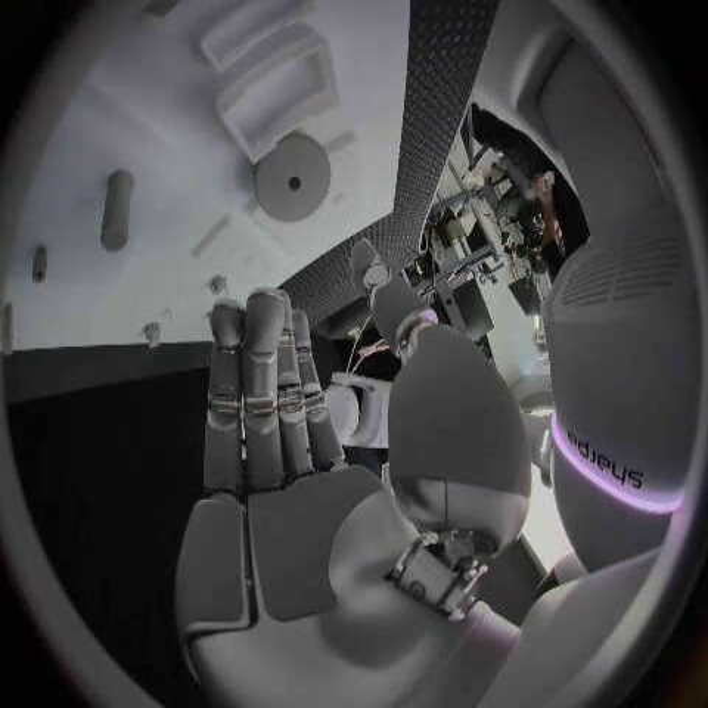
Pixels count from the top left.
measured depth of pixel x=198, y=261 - 0.16 m
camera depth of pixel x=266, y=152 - 0.10 m
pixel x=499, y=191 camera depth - 1.72 m
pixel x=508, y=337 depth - 2.48 m
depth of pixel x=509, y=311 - 2.41 m
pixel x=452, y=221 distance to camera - 1.19 m
